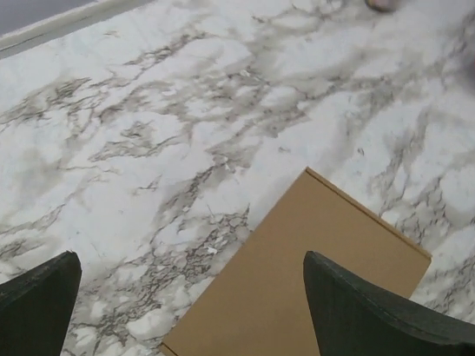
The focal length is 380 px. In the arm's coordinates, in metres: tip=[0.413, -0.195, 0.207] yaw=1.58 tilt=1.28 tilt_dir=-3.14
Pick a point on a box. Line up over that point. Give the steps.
Box: pixel (239, 343)
Going straight down, the gripper lands at: (193, 316)
Error right in the image ≈ 0.035 m
Error up in the image ≈ -0.020 m
Image right, in the arm's axes = (cos(yaw), sin(yaw)) = (cos(1.58), sin(1.58)) = (-0.009, 1.000)
Image up, in the arm's axes = (-sin(yaw), cos(yaw)) = (-1.000, -0.009)
Move = error right × image right + error up × image up = 0.035 × (-0.009, 1.000) + (-0.020) × (-1.000, -0.009) = (0.020, 0.035) m
New position = tip + move = (0.413, -0.195) + (0.020, 0.035) = (0.433, -0.160) m
Length of the move = √(0.020² + 0.035²) = 0.040 m
Lined up to begin with (within 0.02 m)? 0.040 ≥ 0.02, so no
